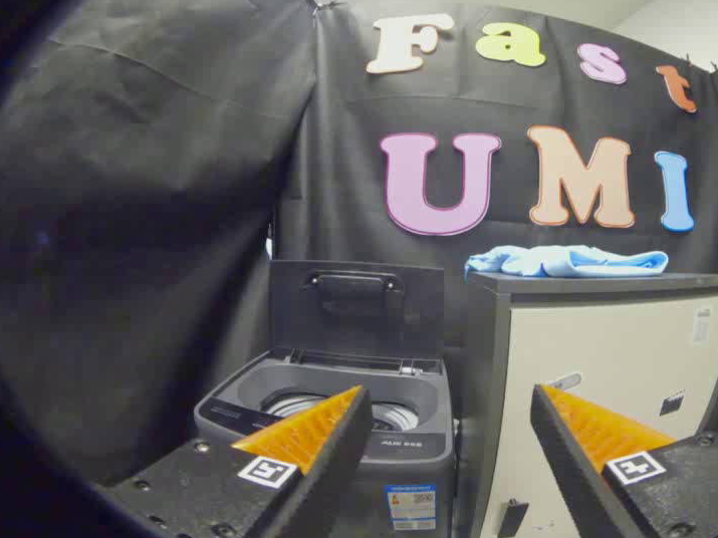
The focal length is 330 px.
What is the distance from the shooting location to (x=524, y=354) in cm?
29.8

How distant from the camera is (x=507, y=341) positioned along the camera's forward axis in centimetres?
30.1

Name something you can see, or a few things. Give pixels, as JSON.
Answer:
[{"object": "pale cabinet", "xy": [614, 406]}, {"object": "black cloth wall", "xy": [141, 214]}]

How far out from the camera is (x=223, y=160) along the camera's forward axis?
23.83 inches

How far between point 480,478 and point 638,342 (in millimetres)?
276

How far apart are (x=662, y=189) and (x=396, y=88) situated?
0.86 metres

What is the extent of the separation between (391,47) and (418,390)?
3.403 feet

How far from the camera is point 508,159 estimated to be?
28.44 inches

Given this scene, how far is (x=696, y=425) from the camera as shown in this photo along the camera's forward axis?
0.25m

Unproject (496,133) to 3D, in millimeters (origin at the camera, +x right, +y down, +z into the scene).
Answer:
(335, -406, 729)

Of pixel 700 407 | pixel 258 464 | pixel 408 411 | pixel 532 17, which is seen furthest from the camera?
pixel 532 17

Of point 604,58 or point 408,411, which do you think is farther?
point 604,58

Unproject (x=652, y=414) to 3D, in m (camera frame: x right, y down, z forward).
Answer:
(0.364, 0.239, 0.264)

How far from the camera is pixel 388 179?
0.81 m

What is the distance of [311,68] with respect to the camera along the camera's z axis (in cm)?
78.9

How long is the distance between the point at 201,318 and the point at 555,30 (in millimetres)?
1431

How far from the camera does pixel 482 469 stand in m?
0.31

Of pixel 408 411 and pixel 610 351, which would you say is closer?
pixel 610 351
